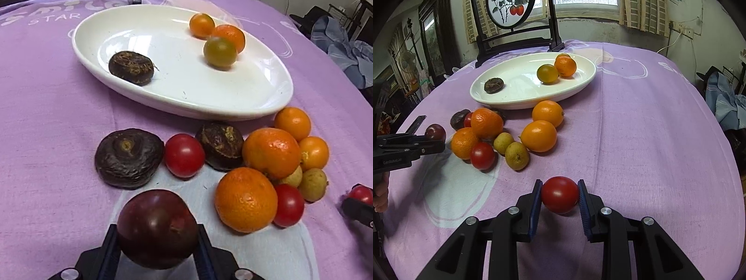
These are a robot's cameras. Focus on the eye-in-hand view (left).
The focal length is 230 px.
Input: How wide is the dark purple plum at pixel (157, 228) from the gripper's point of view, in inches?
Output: 1.4 inches
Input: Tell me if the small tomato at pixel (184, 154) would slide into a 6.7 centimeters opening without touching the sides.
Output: Yes
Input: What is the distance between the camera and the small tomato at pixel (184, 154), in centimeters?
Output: 15.6 centimeters
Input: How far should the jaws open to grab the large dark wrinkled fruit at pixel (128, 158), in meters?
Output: 0.043 meters
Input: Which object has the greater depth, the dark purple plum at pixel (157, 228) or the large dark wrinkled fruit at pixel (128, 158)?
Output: The large dark wrinkled fruit
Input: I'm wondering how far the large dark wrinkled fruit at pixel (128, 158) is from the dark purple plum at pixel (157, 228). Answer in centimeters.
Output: 6.7 centimeters
